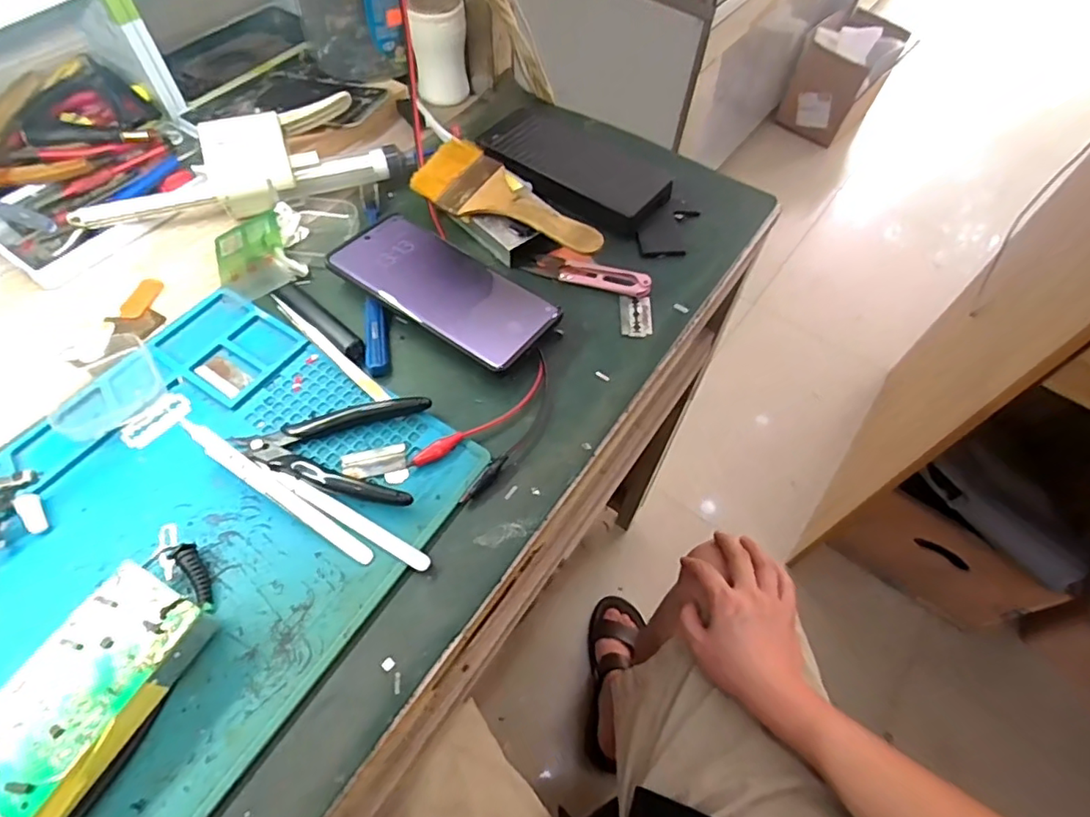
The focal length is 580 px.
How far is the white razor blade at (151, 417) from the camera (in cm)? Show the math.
Edge pixels: (123, 443), (187, 398)
Real size across the view ≈ 5.1 cm
Size in the image = √((187 - 123)² + (443 - 398)²) = 78 px
Depth = focal length × real size / size in the image = 580 × 5.1 / 78 = 37.9 cm
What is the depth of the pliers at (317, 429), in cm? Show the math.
Edge pixels: (234, 445), (431, 400)
Real size across the view ≈ 12.6 cm
Size in the image = √((431 - 234)² + (445 - 400)²) = 202 px
Depth = focal length × real size / size in the image = 580 × 12.6 / 202 = 36.2 cm
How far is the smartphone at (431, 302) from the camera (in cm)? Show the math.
Edge pixels: (359, 234), (535, 344)
Real size across the view ≈ 14.9 cm
Size in the image = √((535 - 359)² + (344 - 234)²) = 208 px
Depth = focal length × real size / size in the image = 580 × 14.9 / 208 = 41.5 cm
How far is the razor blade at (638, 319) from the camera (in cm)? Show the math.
Edge pixels: (636, 298), (636, 338)
Real size across the view ≈ 3.0 cm
Size in the image = 338 - 298 = 40 px
Depth = focal length × real size / size in the image = 580 × 3.0 / 40 = 43.5 cm
